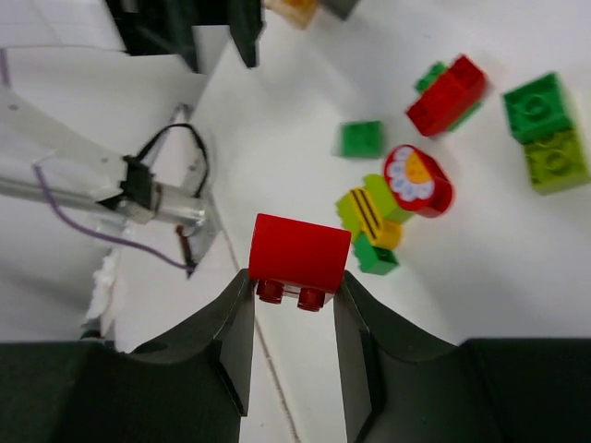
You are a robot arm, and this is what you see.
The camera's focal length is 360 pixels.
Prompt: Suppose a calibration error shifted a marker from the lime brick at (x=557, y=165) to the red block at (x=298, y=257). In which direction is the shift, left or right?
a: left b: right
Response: a

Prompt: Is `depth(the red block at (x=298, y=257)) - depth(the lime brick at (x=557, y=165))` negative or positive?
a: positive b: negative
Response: b

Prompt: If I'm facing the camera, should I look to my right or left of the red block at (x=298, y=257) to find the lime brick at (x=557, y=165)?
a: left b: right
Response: a

